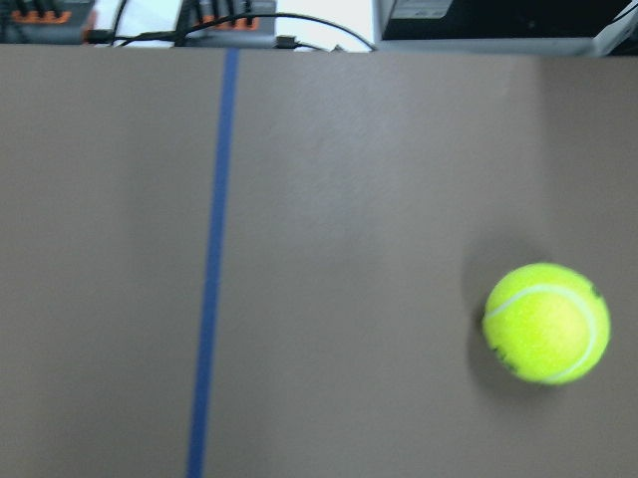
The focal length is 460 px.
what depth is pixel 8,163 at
Approximately 0.315 m.
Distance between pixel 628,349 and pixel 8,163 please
Approximately 0.445 m.
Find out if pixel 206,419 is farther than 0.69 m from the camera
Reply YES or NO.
NO.
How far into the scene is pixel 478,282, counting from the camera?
Approximately 0.317 m.
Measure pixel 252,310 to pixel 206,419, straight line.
Approximately 0.073 m.
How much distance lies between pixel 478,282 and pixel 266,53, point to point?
Approximately 0.226 m.
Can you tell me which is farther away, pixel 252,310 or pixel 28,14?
Pixel 28,14.
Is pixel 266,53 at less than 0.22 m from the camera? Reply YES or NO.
NO.
